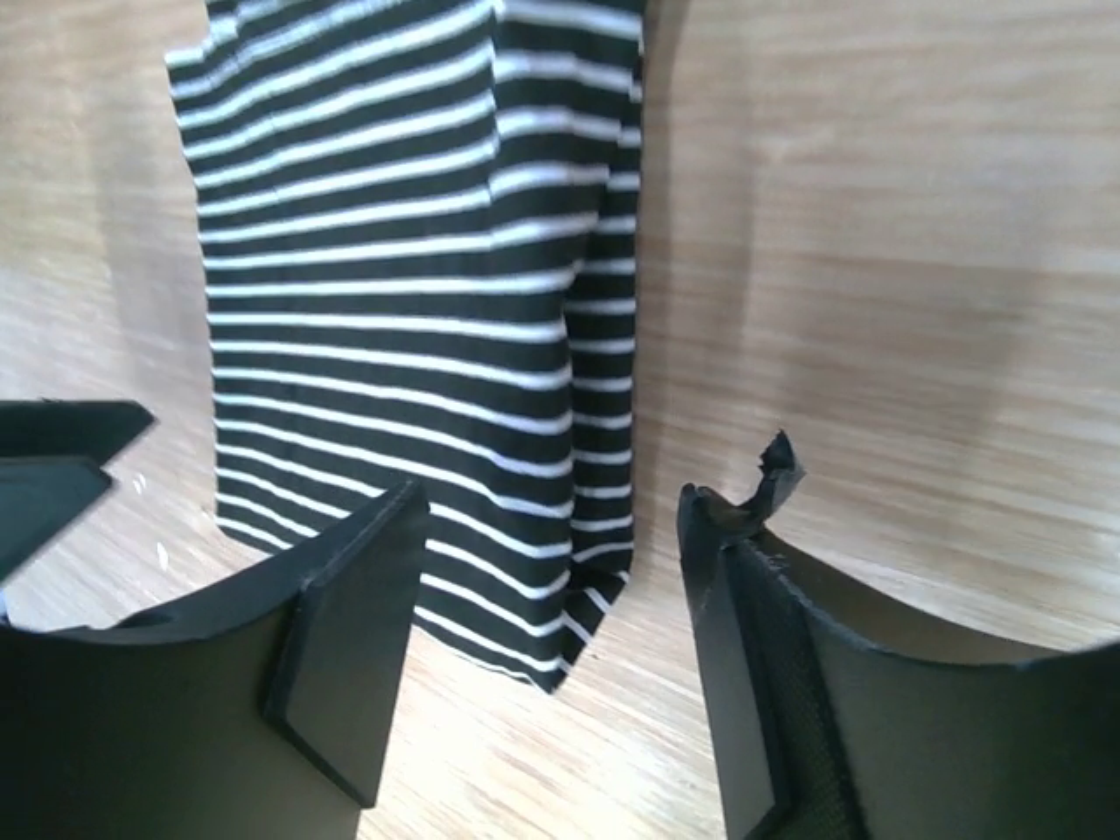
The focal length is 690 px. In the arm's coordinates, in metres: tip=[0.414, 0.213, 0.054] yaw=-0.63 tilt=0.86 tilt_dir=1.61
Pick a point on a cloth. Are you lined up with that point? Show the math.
Cloth: at (413, 167)
Going straight down, the gripper lands at: (623, 467)
Gap right in the picture ≈ -0.065 m
Gap up in the picture ≈ 0.075 m
Picture right, in the arm's axes = (cos(yaw), sin(yaw)) = (cos(-0.63), sin(-0.63)) = (0.808, -0.589)
Picture up, in the arm's axes = (-sin(yaw), cos(yaw)) = (0.589, 0.808)
Move = gap right × picture right + gap up × picture up = -0.065 × (0.808, -0.589) + 0.075 × (0.589, 0.808) = (-0.008, 0.099) m
Goal = tip + move = (0.414, 0.213) + (-0.008, 0.099) = (0.406, 0.312) m
Distance to move = √((-0.008)² + 0.099²) = 0.099 m
Lined up (within 0.02 m)? 0.099 ≥ 0.02, so no
